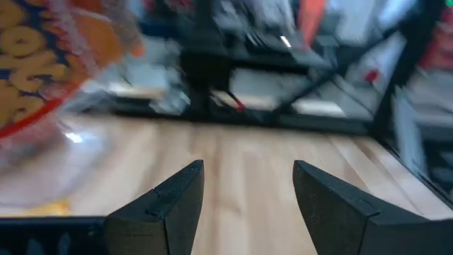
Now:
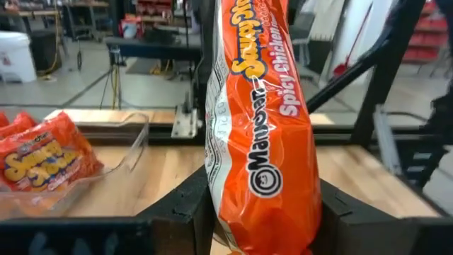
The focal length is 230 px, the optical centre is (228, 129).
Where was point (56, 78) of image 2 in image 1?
hidden
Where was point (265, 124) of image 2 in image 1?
out of view
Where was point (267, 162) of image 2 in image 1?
moved
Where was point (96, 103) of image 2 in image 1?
hidden
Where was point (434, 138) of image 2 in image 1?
out of view
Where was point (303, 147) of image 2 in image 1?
moved
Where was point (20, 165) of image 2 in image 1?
out of view
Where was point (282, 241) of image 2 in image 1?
moved
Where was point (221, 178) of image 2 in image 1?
moved
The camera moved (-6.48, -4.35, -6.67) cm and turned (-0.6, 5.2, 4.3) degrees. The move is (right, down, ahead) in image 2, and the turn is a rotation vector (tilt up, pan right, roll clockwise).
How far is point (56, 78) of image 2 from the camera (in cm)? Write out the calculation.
In image 1: hidden, so can't triangulate
Estimated depth ≈ 330.5 cm
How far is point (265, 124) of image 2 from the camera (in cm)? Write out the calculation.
In image 1: out of view, so can't triangulate
Estimated depth ≈ 7.0 cm
